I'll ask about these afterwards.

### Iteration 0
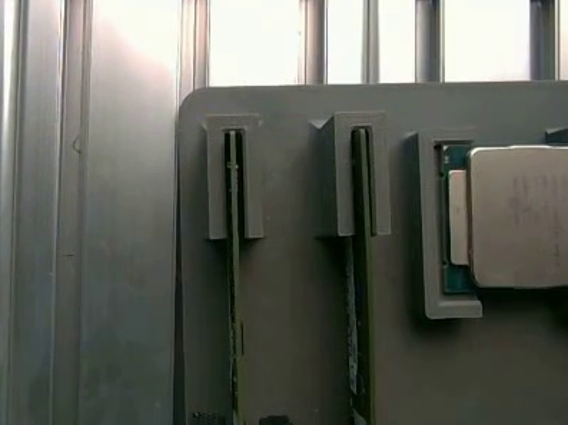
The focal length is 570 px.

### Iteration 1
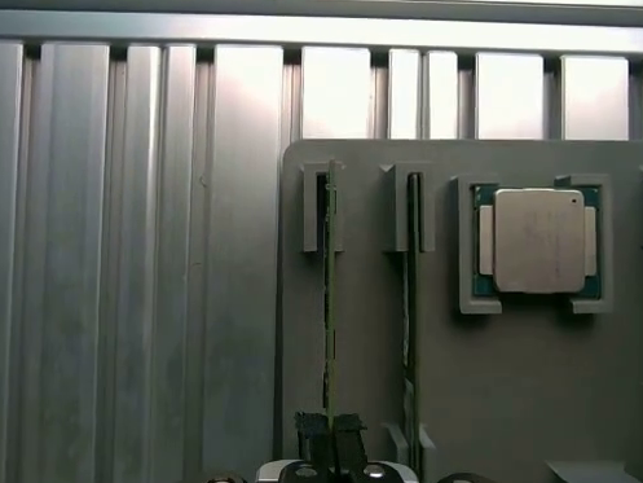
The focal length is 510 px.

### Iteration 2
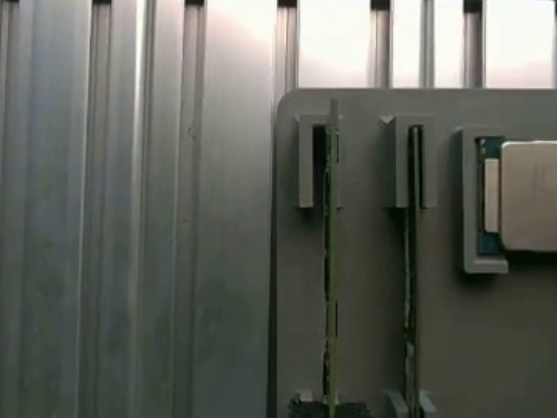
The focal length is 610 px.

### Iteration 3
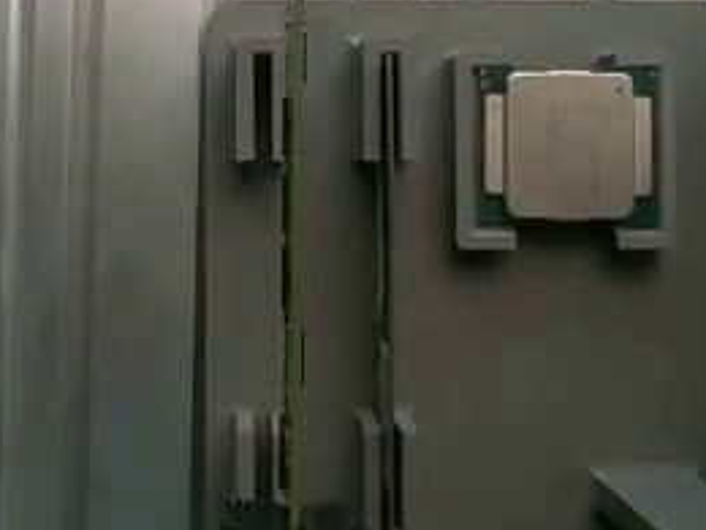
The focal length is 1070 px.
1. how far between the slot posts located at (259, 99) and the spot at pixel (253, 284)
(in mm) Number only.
57
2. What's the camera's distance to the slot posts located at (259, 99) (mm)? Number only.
305
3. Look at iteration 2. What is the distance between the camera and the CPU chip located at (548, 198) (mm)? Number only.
232
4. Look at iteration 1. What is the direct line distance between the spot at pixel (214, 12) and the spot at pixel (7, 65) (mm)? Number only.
97
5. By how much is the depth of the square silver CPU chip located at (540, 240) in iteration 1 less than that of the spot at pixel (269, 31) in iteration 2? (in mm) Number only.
47
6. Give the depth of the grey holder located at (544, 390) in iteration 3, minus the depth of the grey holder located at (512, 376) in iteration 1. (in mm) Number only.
113
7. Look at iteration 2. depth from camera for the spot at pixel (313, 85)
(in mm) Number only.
257
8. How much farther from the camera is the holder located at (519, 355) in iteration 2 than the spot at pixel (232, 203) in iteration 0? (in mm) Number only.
90
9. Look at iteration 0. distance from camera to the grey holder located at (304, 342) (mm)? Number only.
181
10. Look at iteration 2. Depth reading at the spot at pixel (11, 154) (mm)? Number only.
260
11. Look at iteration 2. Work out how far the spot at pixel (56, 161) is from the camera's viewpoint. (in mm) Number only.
260
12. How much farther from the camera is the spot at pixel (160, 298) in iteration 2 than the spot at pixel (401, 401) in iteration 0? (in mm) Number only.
74
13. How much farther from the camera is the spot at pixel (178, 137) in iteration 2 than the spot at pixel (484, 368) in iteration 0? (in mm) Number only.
71
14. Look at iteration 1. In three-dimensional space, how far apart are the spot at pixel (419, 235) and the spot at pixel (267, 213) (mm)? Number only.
69
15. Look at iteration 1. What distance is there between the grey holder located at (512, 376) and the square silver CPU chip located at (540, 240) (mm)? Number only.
60
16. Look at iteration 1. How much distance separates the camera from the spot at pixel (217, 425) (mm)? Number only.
223
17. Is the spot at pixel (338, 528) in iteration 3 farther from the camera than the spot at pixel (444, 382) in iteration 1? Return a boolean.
false
